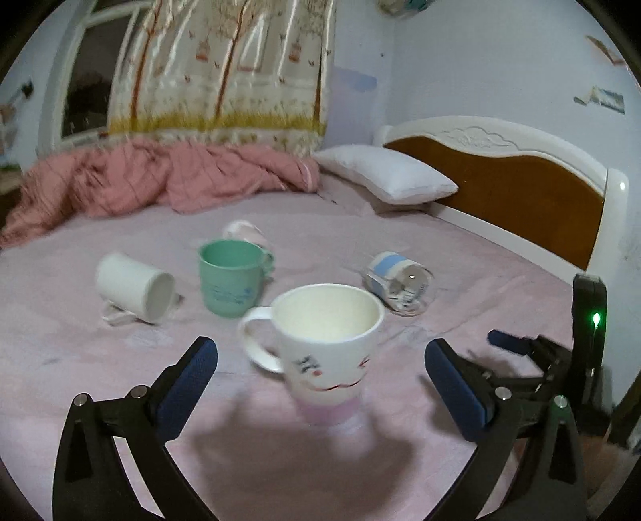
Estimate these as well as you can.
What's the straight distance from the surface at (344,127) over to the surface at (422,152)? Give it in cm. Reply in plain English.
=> I get 51.9 centimetres.
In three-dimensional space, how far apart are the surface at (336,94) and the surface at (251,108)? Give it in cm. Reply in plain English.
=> That's roughly 54.3 centimetres.
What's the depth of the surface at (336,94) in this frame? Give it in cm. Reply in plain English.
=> Close to 122.0 centimetres.
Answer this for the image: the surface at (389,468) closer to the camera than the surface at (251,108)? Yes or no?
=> yes
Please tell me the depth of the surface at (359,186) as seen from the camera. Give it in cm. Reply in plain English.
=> It's about 105.0 centimetres away.
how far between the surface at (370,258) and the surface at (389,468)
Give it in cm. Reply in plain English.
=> Just about 46.0 centimetres.
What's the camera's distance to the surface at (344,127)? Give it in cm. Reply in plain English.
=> About 134.4 centimetres from the camera.
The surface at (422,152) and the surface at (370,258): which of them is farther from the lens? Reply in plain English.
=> My answer is the surface at (422,152).
